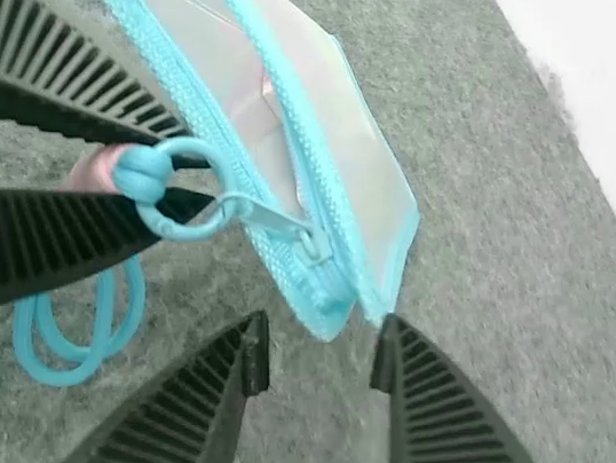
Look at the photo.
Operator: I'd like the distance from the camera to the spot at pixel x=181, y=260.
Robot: Its depth is about 249 millimetres.
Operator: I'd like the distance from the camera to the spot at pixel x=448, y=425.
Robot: Its depth is about 90 millimetres.
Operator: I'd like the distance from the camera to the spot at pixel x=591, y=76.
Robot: Its depth is about 434 millimetres.
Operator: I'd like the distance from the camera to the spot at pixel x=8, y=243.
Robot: Its depth is about 100 millimetres.
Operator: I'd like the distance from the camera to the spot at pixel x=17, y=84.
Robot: Its depth is about 105 millimetres.
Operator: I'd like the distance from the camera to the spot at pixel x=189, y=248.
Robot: Its depth is about 253 millimetres.
